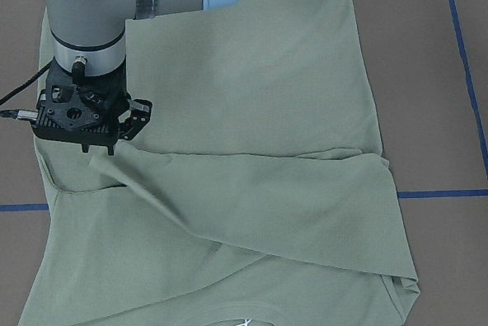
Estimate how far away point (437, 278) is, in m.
0.801
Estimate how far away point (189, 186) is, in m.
0.827
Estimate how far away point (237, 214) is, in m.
0.822
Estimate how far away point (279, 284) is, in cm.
78.2
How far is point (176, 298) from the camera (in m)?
0.768
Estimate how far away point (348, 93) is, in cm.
89.8
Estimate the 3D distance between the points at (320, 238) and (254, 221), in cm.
9.7
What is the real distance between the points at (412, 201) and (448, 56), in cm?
27.2
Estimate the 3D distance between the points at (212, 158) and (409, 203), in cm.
30.0
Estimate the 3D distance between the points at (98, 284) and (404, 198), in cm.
45.2
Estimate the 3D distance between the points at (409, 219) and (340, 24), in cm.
34.6
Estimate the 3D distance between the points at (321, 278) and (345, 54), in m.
0.371
